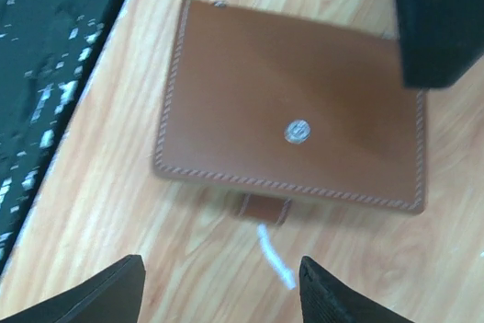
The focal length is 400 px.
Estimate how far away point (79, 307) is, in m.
0.094
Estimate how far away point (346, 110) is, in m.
0.153
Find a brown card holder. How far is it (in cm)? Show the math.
Pixel: (294, 117)
Endpoints: (165, 96), (424, 147)
Size in pixels = sqrt((424 - 165)^2 + (147 - 96)^2) = 264 px
Real size: about 10.2 cm
Distance from the camera = focal length * real size / size in pixels = 400 * 10.2 / 264 = 15.5 cm
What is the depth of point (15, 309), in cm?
18.1
